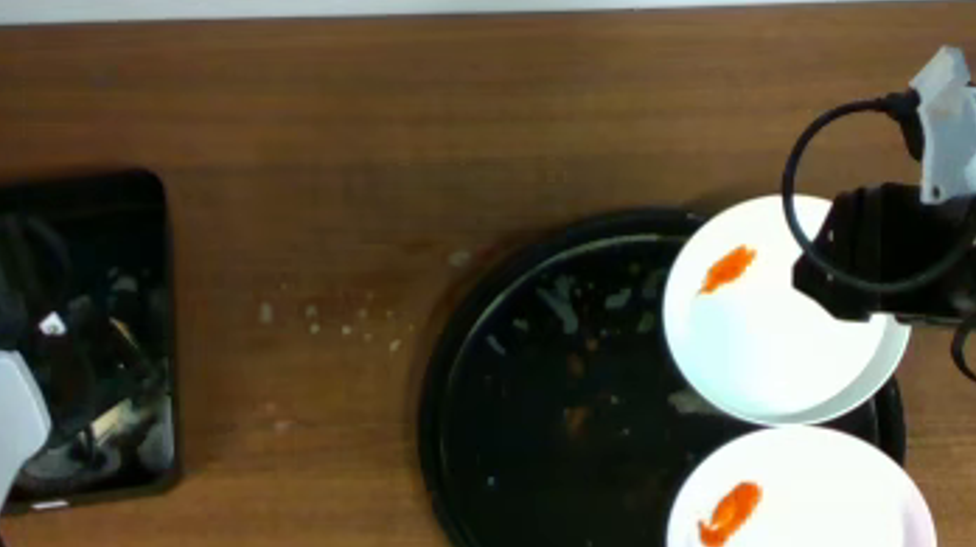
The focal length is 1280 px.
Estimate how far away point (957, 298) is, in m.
0.63
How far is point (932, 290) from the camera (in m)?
0.64
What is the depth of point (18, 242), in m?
0.77
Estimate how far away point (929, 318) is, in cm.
64.6
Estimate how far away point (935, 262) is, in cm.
62.7
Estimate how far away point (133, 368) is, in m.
0.88
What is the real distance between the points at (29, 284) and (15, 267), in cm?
1.3
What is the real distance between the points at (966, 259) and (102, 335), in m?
0.57
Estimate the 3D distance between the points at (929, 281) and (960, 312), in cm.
2.7
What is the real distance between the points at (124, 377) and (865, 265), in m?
0.51
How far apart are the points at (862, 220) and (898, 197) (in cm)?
2.3
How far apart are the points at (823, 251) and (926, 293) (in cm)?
7.5
